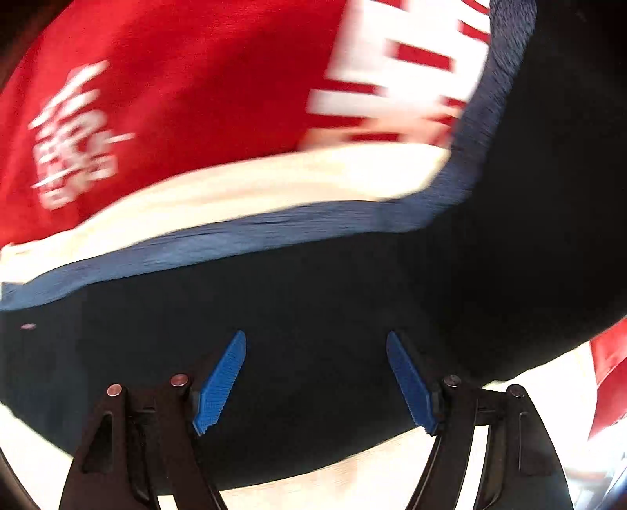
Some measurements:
camera proximity point x=118, y=326 vs point x=265, y=456	point x=265, y=456
direct distance point x=118, y=326–point x=347, y=359 (millimetres)	176
depth at point x=347, y=359 (millimetres)	143
farther object (point x=310, y=89 | point x=423, y=166)	point x=423, y=166
d(point x=263, y=294, point x=265, y=456) (millimetres)	107
distance from camera to point x=263, y=294 (millimetres)	162
